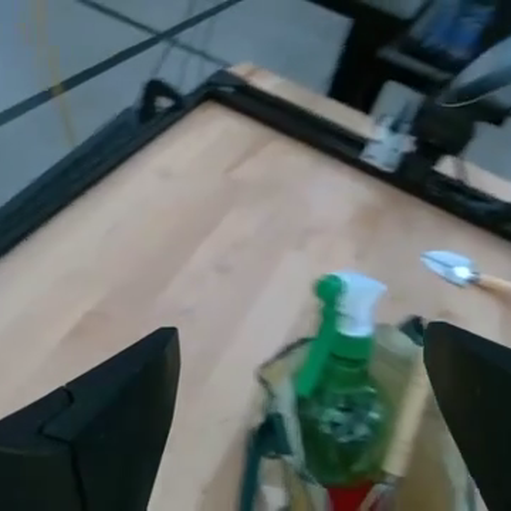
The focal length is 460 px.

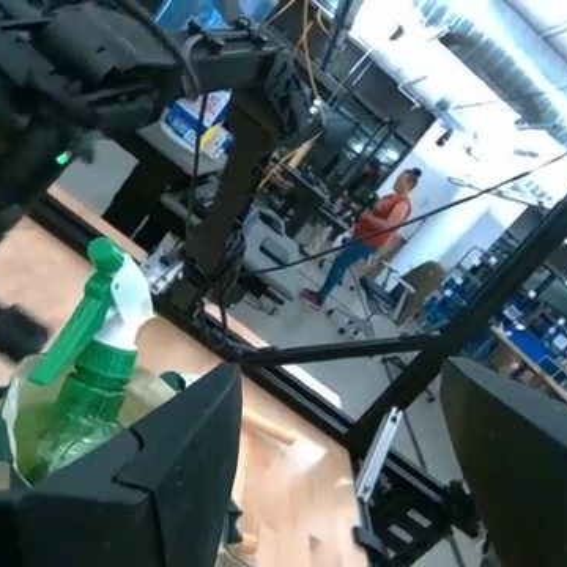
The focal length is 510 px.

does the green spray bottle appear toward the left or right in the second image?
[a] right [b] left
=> b
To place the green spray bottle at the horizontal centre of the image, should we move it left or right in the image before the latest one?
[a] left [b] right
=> a
